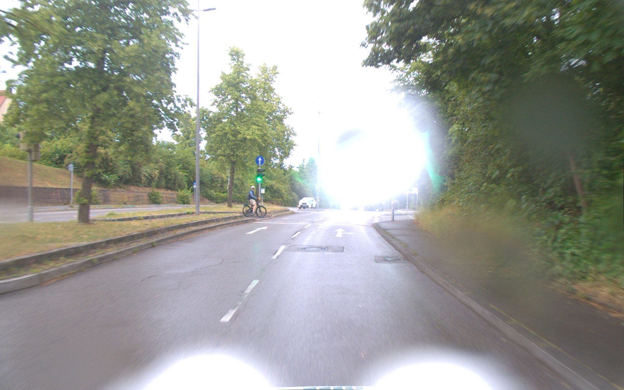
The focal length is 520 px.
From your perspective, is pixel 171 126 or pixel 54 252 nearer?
pixel 54 252

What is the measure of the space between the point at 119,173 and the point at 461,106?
38.0 metres

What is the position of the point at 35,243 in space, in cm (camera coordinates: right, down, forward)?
(-622, 109, 1160)

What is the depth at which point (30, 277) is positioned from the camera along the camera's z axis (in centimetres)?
786

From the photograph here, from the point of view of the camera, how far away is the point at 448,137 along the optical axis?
2417 centimetres

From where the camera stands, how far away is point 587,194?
9.20 meters

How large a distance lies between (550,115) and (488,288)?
6.00 metres

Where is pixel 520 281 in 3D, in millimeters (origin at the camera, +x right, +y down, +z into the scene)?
(3172, 1326, 8175)

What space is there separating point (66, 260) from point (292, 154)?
34112 mm

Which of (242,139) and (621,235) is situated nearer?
(621,235)

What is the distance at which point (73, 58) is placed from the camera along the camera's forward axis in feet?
47.8

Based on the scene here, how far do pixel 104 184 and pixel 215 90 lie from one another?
59.7 feet

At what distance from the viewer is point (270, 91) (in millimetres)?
43728

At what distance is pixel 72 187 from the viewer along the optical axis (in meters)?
42.8

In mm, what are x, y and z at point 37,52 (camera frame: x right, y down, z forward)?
(-7207, -3421, 13526)

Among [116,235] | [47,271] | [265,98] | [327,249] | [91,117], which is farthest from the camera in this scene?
[265,98]

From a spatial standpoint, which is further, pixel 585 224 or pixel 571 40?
pixel 585 224

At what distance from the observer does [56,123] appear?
43.9ft

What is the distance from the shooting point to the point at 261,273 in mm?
9807

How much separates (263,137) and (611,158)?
29129 millimetres

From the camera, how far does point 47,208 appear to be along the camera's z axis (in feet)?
121

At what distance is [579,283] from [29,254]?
881 cm

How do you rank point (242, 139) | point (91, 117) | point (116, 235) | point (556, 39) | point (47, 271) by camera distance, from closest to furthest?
1. point (556, 39)
2. point (47, 271)
3. point (116, 235)
4. point (91, 117)
5. point (242, 139)
